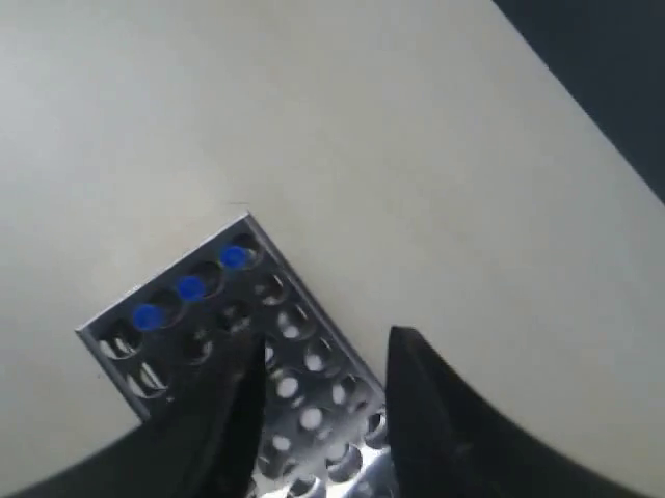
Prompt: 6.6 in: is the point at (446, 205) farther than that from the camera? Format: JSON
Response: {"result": true}

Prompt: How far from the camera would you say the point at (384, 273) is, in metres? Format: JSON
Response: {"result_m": 0.387}

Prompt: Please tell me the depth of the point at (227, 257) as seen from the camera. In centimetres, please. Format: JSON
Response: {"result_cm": 25.2}

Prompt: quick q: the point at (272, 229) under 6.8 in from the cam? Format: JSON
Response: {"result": false}

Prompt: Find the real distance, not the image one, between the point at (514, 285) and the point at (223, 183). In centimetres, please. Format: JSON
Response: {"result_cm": 23.8}

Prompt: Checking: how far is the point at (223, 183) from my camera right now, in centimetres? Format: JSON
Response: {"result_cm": 37.8}

